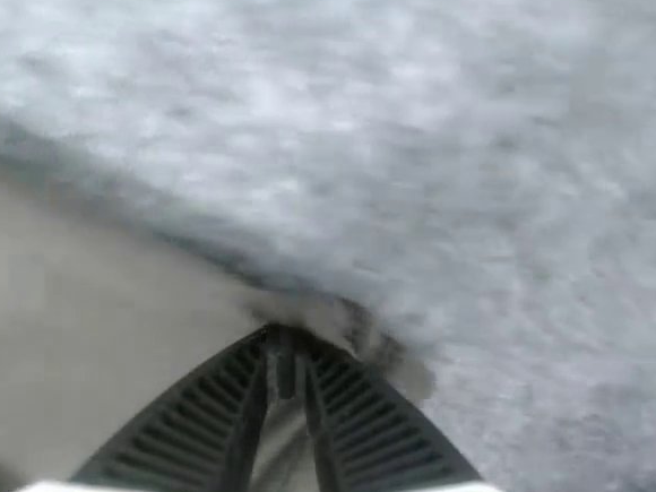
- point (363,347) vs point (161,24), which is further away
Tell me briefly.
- Point (363,347) is further.
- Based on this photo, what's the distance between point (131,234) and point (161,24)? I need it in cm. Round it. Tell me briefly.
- About 5 cm apart.
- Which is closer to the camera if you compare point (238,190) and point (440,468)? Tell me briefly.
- Point (440,468) is closer to the camera.
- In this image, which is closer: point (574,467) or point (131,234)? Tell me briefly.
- That's point (131,234).
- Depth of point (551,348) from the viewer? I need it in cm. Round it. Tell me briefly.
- Around 13 cm.
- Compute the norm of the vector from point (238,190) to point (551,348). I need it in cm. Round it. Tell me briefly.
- My estimate is 9 cm.
